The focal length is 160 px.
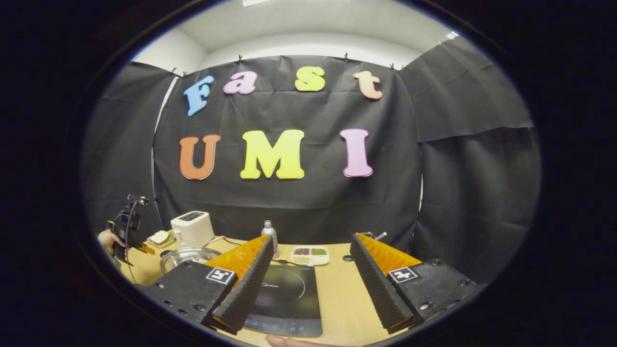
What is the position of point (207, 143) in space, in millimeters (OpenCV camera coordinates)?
(-628, -234, 789)

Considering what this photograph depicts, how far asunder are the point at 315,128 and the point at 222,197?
0.69 m

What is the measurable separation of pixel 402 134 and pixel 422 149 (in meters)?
0.17

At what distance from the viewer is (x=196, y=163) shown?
779 mm

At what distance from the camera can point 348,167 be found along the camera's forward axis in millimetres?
825

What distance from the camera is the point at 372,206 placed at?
0.82m

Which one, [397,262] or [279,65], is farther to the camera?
[279,65]

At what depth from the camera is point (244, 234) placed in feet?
2.62

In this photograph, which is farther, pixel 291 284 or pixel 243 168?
pixel 243 168

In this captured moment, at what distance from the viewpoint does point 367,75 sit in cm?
83.1

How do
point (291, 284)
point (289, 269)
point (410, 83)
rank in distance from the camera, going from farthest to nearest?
point (410, 83) → point (289, 269) → point (291, 284)

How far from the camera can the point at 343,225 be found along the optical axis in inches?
32.61

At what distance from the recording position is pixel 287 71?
0.83 m

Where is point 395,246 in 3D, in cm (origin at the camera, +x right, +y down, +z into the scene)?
(56.8, 52.5, 81.3)

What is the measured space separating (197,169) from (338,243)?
39.40 inches

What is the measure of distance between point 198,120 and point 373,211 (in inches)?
51.79

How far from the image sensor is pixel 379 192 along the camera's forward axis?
0.82 metres

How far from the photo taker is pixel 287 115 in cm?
83.5

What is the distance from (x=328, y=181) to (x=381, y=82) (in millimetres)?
901

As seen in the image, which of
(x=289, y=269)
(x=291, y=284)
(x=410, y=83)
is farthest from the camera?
(x=410, y=83)

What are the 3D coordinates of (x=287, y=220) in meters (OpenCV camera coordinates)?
(-0.123, 0.271, 0.819)

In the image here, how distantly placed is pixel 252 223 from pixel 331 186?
1.661 ft
